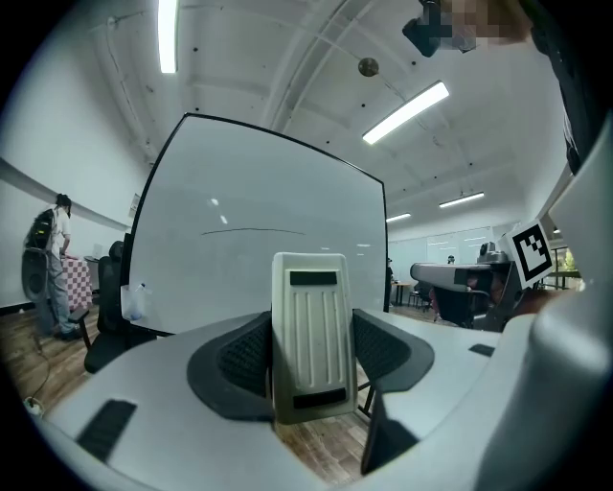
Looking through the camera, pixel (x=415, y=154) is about 2.72 metres away.
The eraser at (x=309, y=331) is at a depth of 0.08 metres.
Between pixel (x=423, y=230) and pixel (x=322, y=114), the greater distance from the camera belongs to pixel (x=423, y=230).
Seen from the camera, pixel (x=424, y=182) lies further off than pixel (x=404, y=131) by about 1.41 metres.
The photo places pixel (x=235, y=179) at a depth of 0.52 metres.
